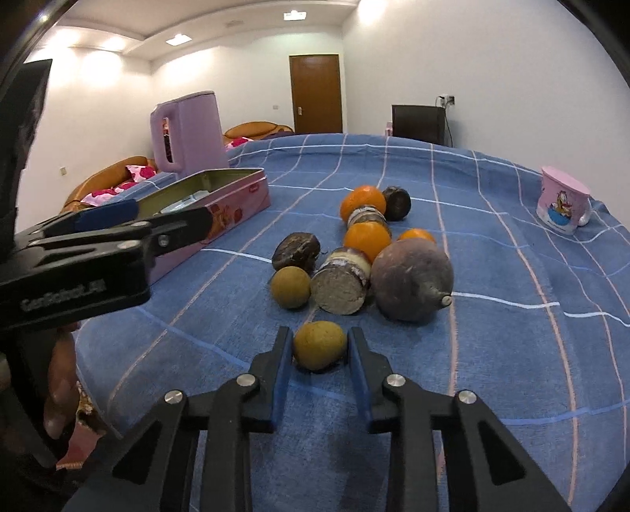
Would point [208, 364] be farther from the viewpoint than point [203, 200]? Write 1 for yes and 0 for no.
0
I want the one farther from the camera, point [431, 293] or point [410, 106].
Point [410, 106]
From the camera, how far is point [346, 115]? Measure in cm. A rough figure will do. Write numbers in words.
Three hundred seventy-eight centimetres
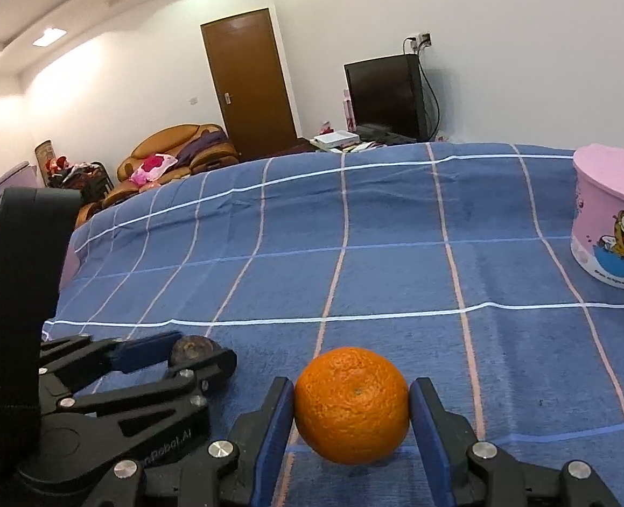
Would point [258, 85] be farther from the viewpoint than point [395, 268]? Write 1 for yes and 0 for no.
1
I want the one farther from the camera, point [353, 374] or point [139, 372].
Point [139, 372]
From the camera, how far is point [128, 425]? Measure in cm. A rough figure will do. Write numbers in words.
Ten centimetres
